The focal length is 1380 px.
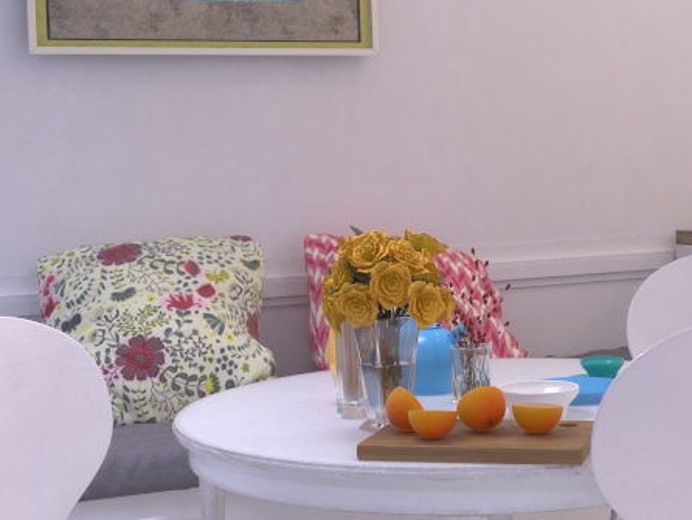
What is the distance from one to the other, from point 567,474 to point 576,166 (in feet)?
7.68

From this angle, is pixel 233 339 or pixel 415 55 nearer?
pixel 233 339

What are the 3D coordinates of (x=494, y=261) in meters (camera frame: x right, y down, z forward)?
(0.45, 0.00, 4.15)

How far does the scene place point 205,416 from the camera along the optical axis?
8.39 feet

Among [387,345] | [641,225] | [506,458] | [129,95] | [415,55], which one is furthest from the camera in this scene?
[641,225]

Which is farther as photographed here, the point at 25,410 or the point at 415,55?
the point at 415,55

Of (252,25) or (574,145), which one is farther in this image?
(574,145)

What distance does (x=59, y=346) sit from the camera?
249 centimetres

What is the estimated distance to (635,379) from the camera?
196 centimetres

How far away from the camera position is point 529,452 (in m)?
2.03

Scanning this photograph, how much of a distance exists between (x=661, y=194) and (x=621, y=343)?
0.50 meters

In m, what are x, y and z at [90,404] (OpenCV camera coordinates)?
(-0.46, 0.26, 2.52)

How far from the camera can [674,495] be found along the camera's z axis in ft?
6.52

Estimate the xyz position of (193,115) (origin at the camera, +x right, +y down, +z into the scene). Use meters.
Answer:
(-0.42, -0.40, 3.81)

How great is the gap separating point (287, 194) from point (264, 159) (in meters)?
0.12

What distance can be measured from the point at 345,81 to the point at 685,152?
120cm

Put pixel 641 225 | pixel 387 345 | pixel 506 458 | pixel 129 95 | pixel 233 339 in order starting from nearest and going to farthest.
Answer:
pixel 506 458, pixel 387 345, pixel 233 339, pixel 129 95, pixel 641 225

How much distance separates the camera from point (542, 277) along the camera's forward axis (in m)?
4.21

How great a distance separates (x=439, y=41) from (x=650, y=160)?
827 mm

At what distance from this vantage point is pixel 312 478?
215 centimetres

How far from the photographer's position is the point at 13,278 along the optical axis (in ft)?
12.0

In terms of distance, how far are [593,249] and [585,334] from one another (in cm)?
27

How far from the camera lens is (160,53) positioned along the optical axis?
3.70 m
